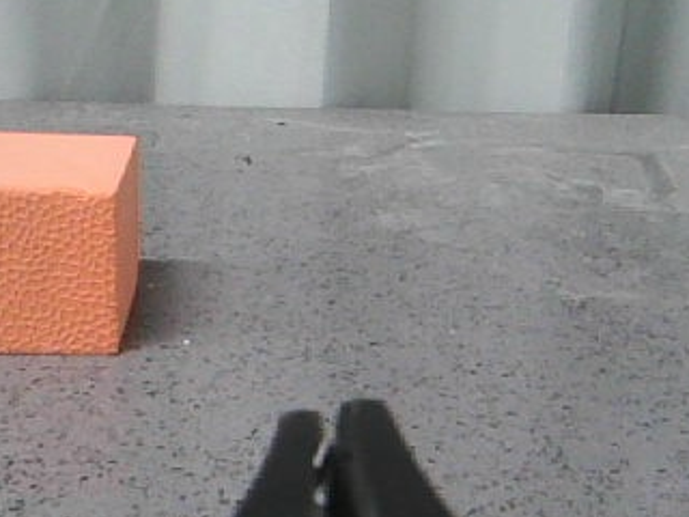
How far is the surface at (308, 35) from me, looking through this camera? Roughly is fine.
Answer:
Approximately 0.66 m.
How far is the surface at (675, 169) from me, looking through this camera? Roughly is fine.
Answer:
Approximately 0.59 m.
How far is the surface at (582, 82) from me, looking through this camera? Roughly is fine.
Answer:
Approximately 0.68 m.
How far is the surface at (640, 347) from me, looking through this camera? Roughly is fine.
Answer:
Approximately 0.39 m.
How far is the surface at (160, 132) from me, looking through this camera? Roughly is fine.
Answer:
Approximately 0.60 m.
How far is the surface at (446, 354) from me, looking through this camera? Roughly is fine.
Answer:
Approximately 0.38 m.
